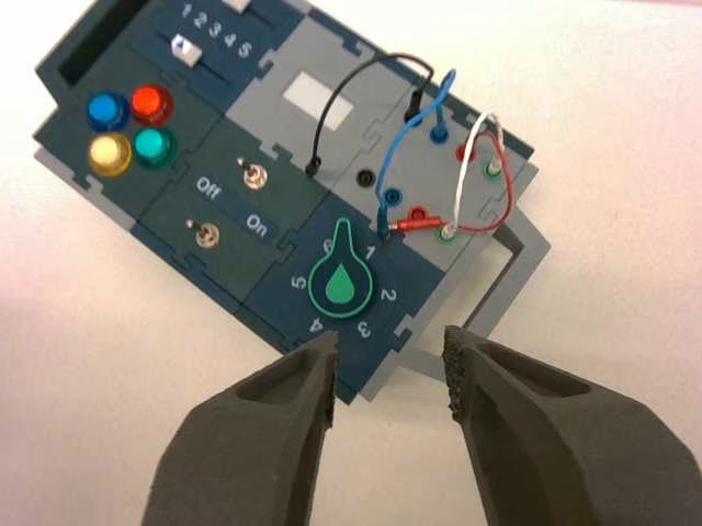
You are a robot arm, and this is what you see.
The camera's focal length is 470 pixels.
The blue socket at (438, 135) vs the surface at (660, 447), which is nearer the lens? The surface at (660, 447).
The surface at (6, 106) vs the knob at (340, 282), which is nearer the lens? The knob at (340, 282).
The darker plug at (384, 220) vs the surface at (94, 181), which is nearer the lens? The darker plug at (384, 220).
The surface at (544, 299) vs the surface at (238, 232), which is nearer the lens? The surface at (238, 232).
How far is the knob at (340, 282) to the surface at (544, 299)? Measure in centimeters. About 19.2 centimeters.
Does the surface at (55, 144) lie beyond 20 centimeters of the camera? Yes.
